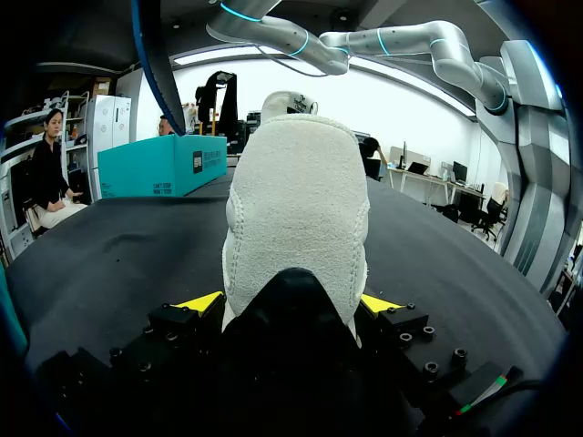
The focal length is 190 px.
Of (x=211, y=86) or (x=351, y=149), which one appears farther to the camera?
(x=211, y=86)

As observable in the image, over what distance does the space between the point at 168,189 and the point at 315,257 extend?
1.292ft

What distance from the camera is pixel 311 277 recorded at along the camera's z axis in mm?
65

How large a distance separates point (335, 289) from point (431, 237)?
29.8 cm

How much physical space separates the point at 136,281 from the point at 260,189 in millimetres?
160

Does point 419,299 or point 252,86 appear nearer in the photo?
point 419,299

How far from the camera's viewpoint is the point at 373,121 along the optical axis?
277.7cm

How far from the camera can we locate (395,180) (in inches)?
115.80

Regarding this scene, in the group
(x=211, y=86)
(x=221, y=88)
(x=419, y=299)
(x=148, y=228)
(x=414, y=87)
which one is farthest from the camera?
(x=414, y=87)

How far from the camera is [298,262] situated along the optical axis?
6.8 centimetres

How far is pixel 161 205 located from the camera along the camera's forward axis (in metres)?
0.32

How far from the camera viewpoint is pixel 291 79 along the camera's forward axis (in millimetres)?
2527

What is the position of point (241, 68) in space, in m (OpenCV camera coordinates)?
(-0.819, -2.627, 2.417)

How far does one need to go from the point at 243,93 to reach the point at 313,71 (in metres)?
1.23

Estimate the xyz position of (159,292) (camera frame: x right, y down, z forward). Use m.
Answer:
(-0.109, 0.058, 0.127)

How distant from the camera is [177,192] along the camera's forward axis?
0.35 m

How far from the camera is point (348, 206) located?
7.1 centimetres

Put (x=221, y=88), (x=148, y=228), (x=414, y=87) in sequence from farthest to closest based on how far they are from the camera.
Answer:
(x=414, y=87) → (x=221, y=88) → (x=148, y=228)

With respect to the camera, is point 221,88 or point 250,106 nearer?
point 221,88

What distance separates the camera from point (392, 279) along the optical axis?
0.17m

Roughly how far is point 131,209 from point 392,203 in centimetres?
60.0

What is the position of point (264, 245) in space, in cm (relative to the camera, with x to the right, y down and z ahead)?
(-0.9, 0.8, 6.9)

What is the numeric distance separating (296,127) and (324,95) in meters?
3.35
